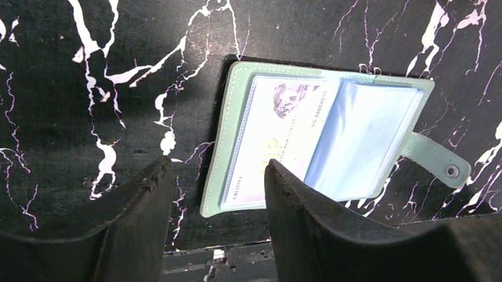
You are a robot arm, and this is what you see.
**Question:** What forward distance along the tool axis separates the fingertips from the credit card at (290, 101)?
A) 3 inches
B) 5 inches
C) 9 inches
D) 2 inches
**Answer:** D)

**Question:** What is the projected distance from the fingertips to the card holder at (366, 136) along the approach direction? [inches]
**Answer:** 2 inches

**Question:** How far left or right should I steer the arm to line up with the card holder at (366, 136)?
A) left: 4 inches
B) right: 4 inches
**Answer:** B)

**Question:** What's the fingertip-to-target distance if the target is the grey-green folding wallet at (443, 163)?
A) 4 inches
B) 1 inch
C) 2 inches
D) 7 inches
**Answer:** D)

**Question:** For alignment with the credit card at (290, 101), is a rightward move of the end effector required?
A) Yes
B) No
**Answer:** A)

